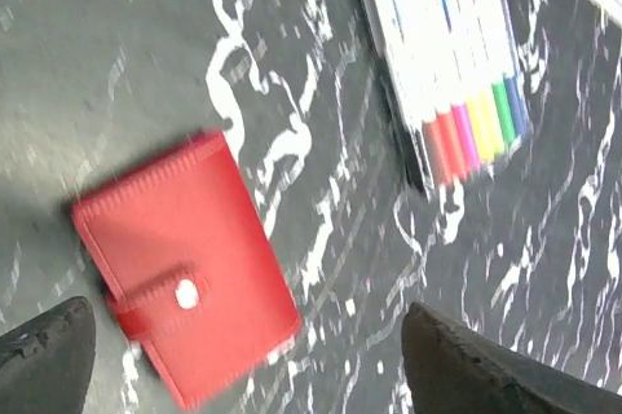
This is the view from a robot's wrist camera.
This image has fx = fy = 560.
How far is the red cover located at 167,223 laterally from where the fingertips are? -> Left 3.4 cm.
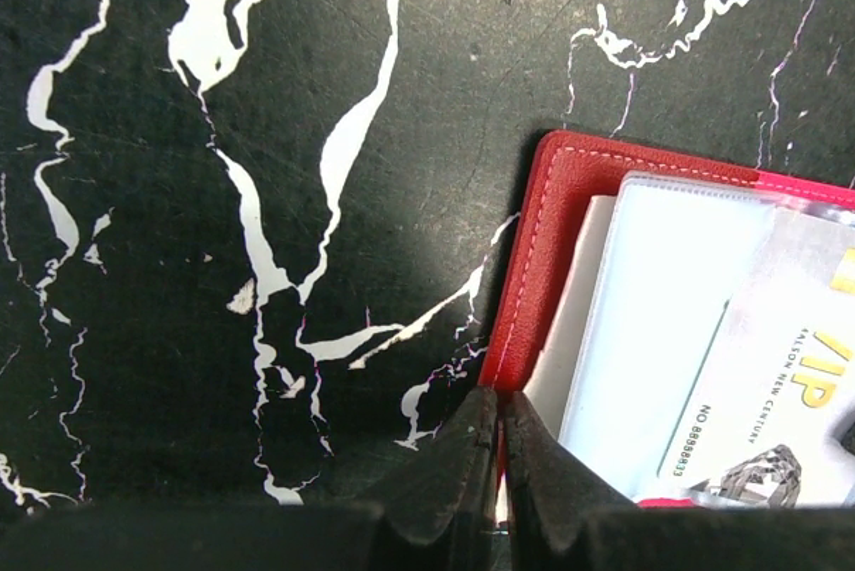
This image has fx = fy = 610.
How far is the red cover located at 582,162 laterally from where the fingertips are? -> Right 1.8 cm.
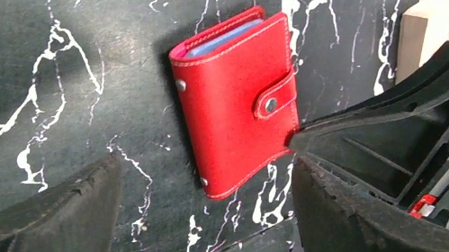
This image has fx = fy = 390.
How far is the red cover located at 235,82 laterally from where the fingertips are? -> Right 1.6 cm.
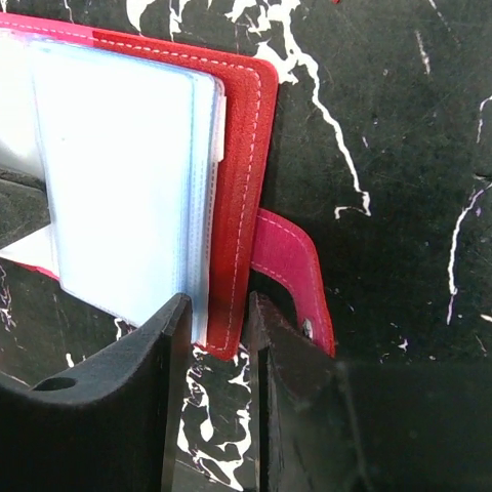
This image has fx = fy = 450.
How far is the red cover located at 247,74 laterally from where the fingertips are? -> Right 1.0 cm.
